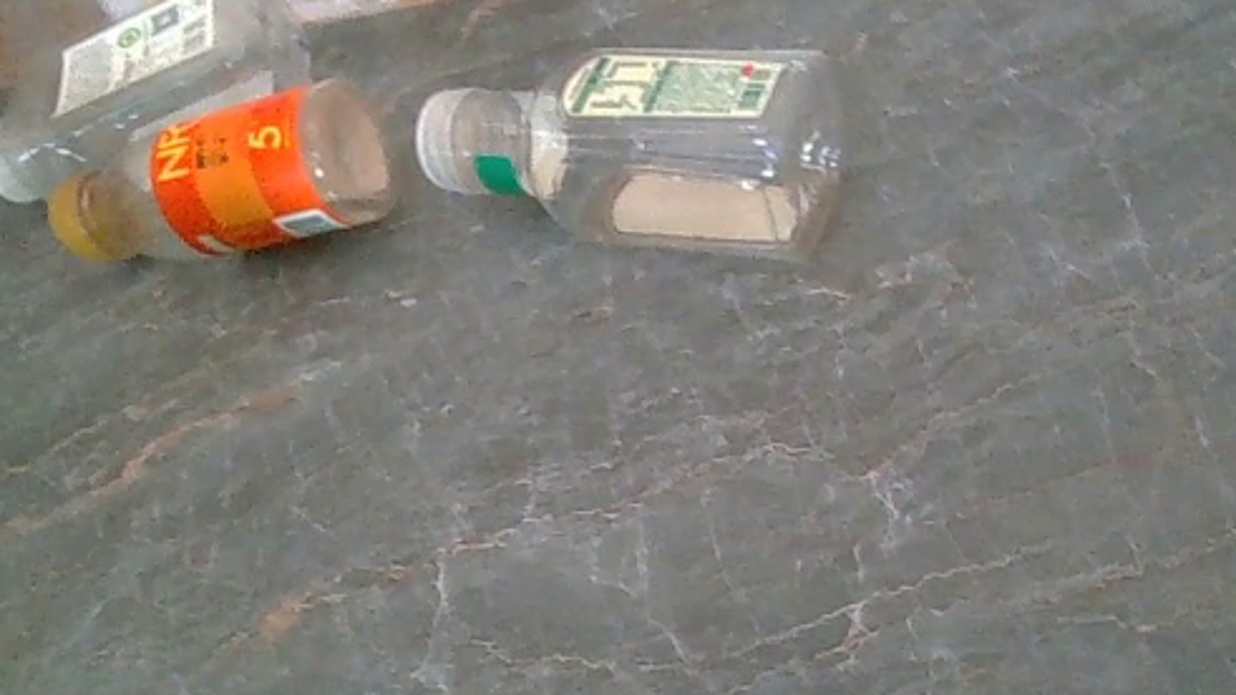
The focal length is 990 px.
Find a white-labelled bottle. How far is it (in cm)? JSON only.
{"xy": [693, 147], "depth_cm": 32.6}
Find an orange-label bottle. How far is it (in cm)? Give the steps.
Pixel: (230, 175)
Edges: (222, 112), (262, 247)
Span in the image = √((262 − 222)² + (247 − 112)²) = 141 px
Physical span ≈ 5.5 cm
Distance from the camera = focal length × physical span / span in the image = 990 × 5.5 / 141 = 38.6 cm
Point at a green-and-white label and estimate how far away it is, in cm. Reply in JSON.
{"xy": [615, 84], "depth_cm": 34.3}
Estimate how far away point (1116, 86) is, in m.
0.36
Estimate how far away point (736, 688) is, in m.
0.28
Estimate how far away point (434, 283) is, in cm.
40.4
